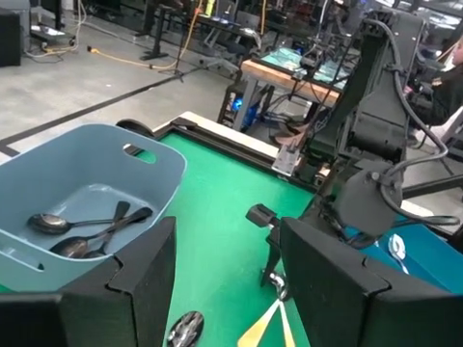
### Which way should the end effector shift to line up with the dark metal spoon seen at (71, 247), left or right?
left

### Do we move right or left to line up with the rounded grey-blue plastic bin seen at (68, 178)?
left

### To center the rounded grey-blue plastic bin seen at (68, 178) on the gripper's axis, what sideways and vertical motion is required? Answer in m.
left by 0.221 / down by 0.118

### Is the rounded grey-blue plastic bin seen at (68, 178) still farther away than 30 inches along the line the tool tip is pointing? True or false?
false

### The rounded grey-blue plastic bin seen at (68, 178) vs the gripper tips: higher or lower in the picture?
higher

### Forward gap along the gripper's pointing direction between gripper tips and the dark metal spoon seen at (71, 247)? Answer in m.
0.257

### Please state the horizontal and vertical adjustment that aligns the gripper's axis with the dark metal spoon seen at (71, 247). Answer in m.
left by 0.180 / down by 0.173

